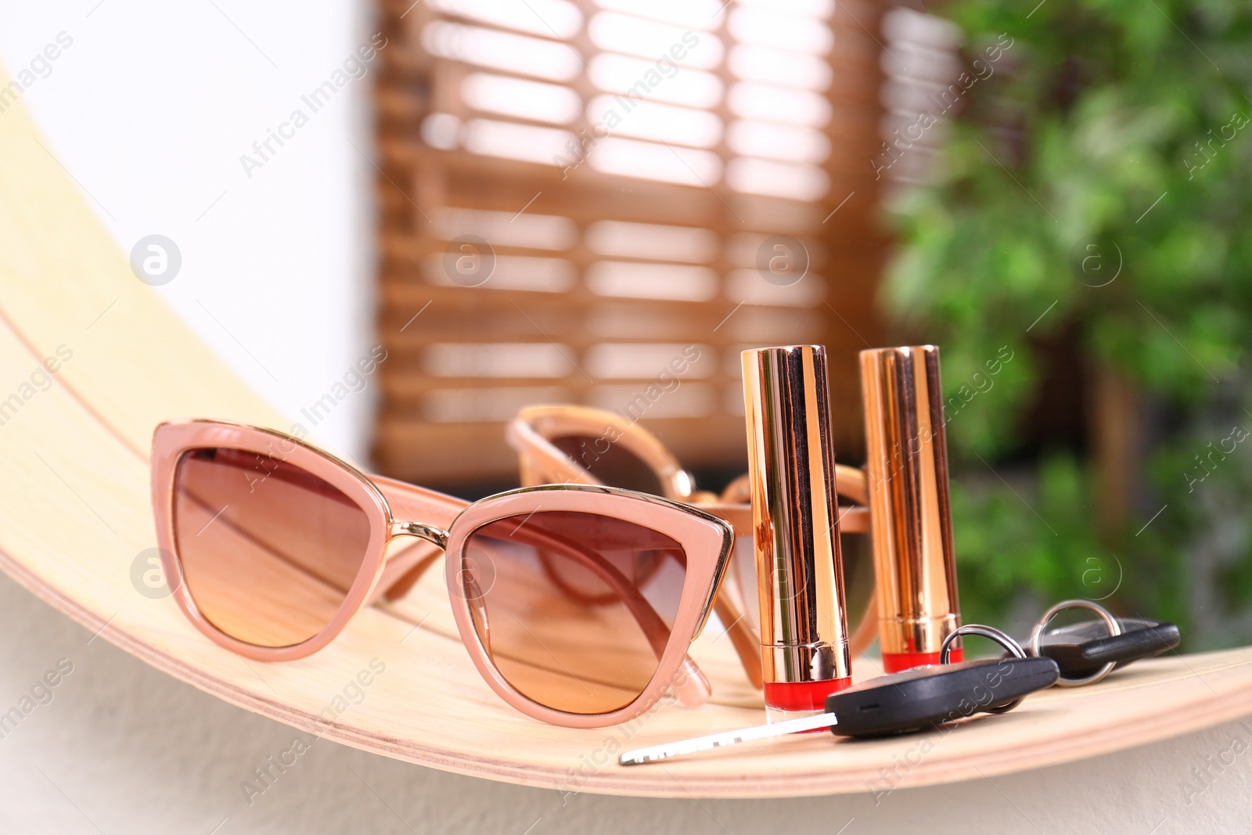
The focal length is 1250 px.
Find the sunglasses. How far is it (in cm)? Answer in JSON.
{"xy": [507, 566], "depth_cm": 28.5}
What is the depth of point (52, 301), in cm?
33.7
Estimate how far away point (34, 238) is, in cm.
34.2
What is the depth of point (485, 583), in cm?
28.7
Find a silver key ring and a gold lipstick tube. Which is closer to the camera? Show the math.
Silver key ring: pixel (1076, 605), depth: about 29.2 cm
Gold lipstick tube: pixel (795, 530), depth: about 26.2 cm
Comparison: 26.2 < 29.2
Closer to the camera: gold lipstick tube
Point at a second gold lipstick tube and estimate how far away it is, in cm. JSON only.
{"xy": [911, 503], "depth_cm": 29.1}
